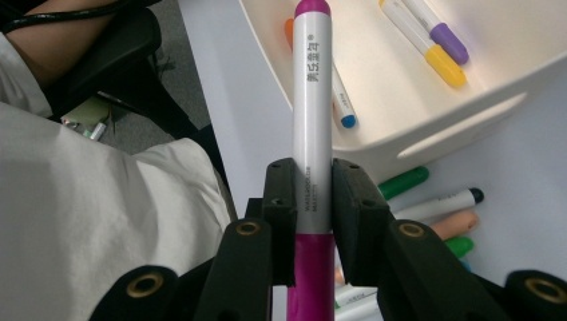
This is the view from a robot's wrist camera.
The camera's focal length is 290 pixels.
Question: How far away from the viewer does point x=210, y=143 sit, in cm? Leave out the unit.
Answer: 48.6

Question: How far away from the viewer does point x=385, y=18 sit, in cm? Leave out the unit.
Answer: 32.2

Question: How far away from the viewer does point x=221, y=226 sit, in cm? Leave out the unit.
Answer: 41.7

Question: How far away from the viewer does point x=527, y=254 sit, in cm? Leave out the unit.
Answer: 23.5

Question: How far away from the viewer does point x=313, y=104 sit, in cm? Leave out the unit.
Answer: 9.9

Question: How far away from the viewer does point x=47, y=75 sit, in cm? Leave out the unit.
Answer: 42.9

